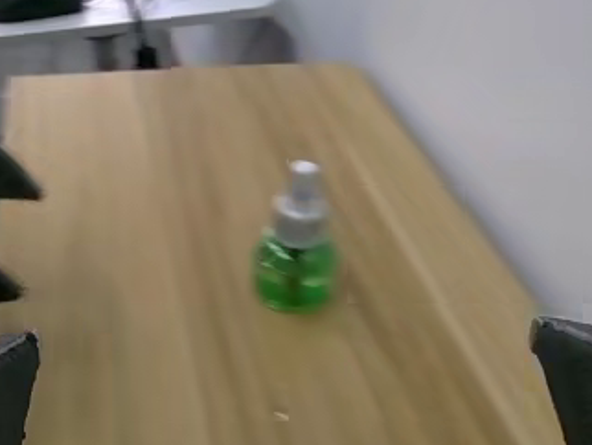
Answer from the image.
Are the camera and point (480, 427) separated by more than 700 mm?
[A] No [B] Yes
A
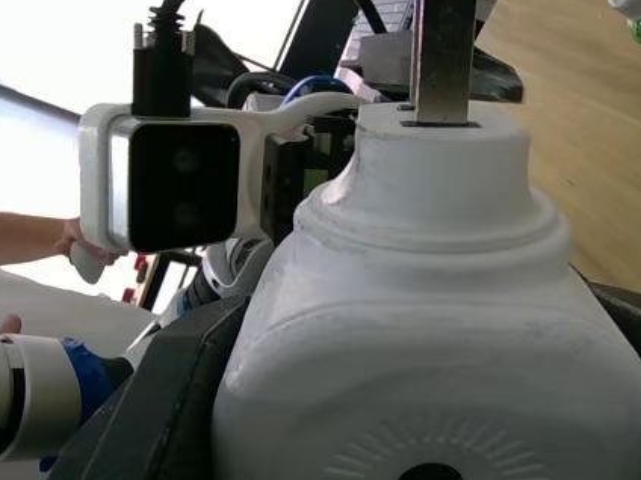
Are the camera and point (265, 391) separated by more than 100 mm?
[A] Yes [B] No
B
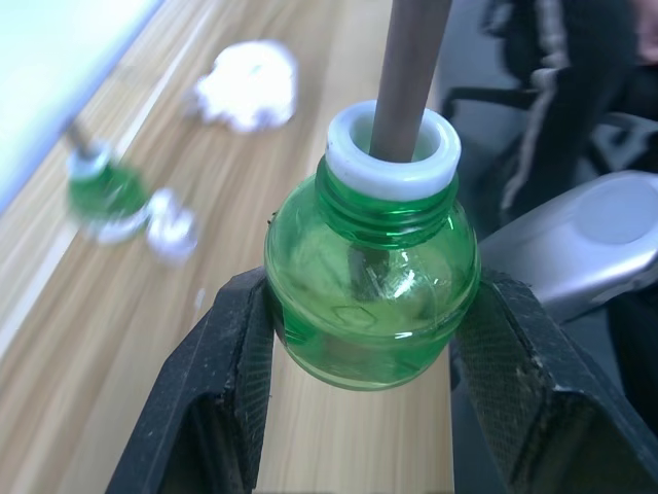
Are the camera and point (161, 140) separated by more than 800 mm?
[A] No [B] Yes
A
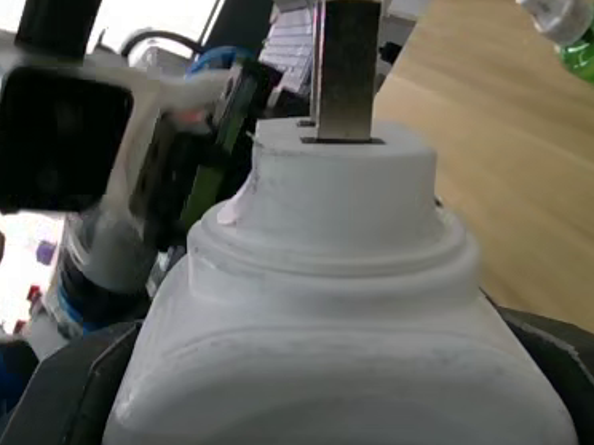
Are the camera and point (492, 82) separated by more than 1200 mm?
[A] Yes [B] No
B
